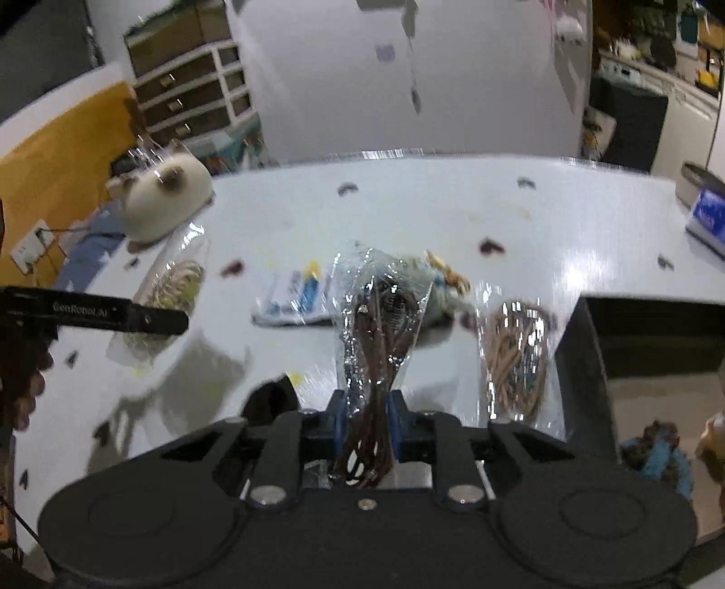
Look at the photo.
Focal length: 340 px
Which one is less deep in the scene, point (240, 100) or point (306, 150)?

Point (240, 100)

dist point (240, 100) to point (139, 212)? [centimeters]

Around 72.8 centimetres

Find the distance between point (290, 162) and the camera. [centimeters]

Around 116.6 centimetres

I want to know how far point (229, 81) is from the camera. [centimeters]

Around 79.7 centimetres

Compare the depth of point (567, 418) and point (323, 200); which is closer to the camera?

Point (567, 418)

Point (139, 212): less than 20 centimetres from camera? True or false?

False

In three-dimensional space, how far apart are point (306, 150) and point (567, 418)? [centimeters]

Around 119.8 centimetres

How far is point (229, 81) from point (290, 162)? [centimeters]

Around 41.9 centimetres

